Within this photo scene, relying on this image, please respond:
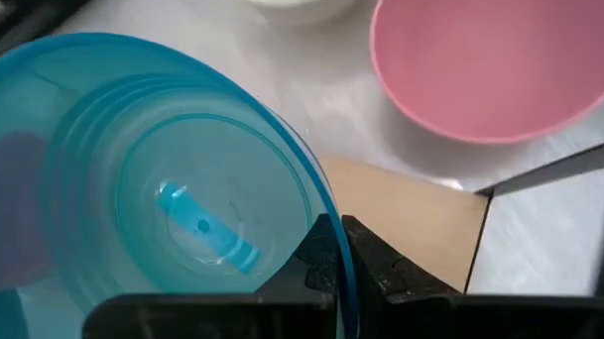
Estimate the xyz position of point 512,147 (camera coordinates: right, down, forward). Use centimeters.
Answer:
(16.9, -1.8, 25.2)

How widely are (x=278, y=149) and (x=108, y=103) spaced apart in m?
0.066

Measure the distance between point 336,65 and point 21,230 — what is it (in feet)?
0.848

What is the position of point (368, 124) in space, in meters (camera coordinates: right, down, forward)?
(0.060, -0.040, 0.287)

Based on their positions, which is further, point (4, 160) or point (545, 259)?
point (545, 259)

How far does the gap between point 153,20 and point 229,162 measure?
1.059 ft

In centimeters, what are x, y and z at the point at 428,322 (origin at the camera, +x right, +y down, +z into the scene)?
(1.7, 2.1, 4.2)

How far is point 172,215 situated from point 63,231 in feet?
0.156

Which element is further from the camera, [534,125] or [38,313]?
[534,125]

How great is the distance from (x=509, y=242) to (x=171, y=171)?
246mm

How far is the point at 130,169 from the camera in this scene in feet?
0.456

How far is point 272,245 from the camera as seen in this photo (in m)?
0.139

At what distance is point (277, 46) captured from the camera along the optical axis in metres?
0.324

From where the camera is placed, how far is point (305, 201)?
13.2 centimetres

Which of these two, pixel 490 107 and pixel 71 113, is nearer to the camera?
pixel 71 113

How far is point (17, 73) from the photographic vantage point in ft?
0.347

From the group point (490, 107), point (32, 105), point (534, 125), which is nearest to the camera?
point (32, 105)

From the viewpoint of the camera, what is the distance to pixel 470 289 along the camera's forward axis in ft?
0.795

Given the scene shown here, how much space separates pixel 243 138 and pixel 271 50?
0.729ft

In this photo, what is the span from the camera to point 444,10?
0.260m

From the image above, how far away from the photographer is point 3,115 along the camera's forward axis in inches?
4.52

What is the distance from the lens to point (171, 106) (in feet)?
0.408

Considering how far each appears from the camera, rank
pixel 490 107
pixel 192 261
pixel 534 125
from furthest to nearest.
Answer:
1. pixel 490 107
2. pixel 534 125
3. pixel 192 261
